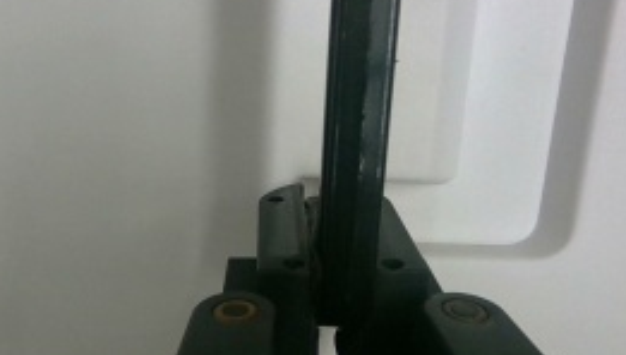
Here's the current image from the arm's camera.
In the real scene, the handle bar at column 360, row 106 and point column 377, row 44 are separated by 0.9 cm, point to point.
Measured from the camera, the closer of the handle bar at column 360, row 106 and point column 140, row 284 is the handle bar at column 360, row 106.
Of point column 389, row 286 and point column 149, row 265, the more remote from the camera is point column 149, row 265.
